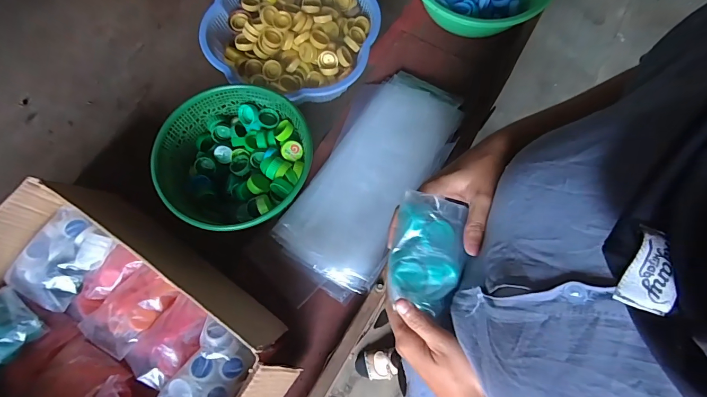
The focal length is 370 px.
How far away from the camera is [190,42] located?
621 mm

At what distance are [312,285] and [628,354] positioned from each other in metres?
0.39

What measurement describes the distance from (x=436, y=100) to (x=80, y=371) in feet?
1.99

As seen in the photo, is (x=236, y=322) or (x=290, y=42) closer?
(x=236, y=322)

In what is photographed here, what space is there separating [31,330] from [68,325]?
3.8 centimetres

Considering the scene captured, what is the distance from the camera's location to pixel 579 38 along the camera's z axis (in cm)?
157.4

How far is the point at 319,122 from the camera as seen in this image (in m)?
0.59

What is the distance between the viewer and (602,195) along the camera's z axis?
20.7cm

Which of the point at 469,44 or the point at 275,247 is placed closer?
the point at 275,247

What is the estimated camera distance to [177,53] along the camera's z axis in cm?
62.4

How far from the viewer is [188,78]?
1.998 feet

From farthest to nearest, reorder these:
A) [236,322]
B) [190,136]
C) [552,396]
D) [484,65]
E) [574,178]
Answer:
[484,65], [190,136], [236,322], [574,178], [552,396]

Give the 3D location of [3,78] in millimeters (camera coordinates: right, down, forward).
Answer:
(-604, -207, 634)

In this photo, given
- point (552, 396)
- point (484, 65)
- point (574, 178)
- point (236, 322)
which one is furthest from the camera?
point (484, 65)

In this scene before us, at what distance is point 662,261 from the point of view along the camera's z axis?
0.501 ft

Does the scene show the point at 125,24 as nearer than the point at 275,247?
No

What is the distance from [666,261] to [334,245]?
1.349ft

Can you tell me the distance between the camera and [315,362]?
0.49m

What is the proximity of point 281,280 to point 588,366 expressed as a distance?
0.40 meters

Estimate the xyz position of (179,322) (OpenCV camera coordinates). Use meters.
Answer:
(-0.216, 0.155, 0.457)

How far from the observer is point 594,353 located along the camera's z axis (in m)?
0.19

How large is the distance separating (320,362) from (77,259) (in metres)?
0.34

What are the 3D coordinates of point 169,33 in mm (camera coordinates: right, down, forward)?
(-324, -292, 648)
